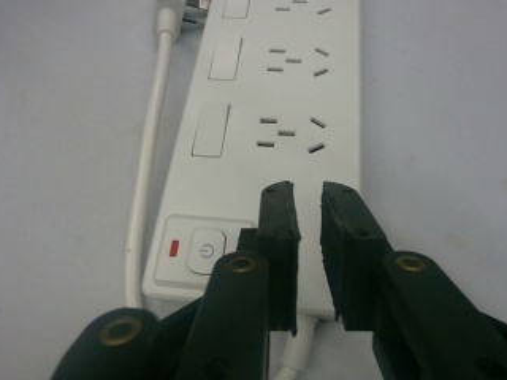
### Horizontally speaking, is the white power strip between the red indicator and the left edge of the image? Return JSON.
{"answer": "no"}

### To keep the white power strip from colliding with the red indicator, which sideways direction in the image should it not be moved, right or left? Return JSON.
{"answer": "left"}

